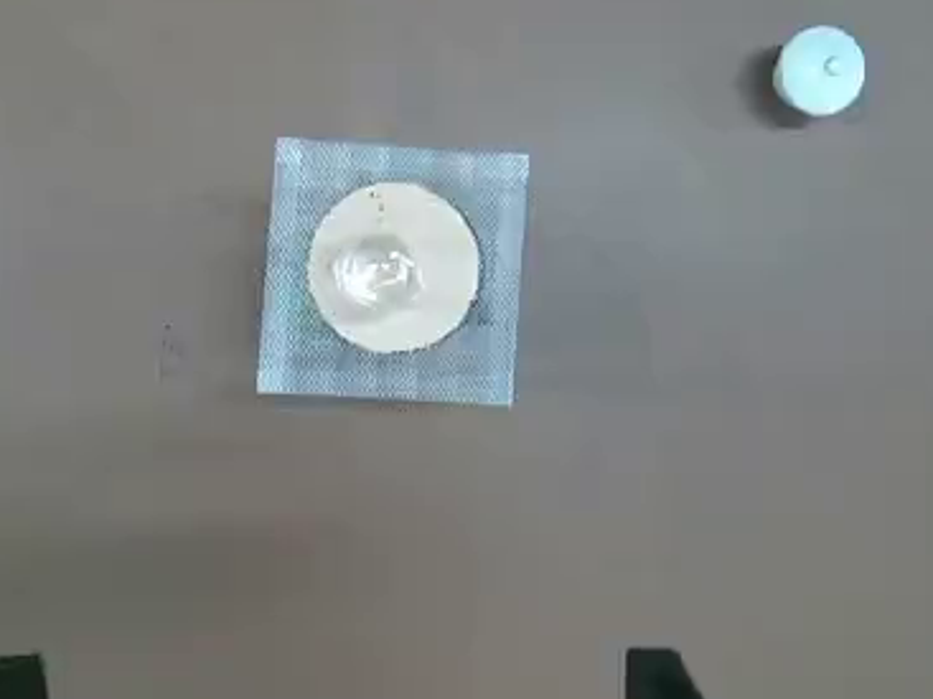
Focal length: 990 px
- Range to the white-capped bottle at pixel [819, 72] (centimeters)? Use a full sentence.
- Measured from the camera, the white-capped bottle at pixel [819, 72] is 57.2 centimeters away.
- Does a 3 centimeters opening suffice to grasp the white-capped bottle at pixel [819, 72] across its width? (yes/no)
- no
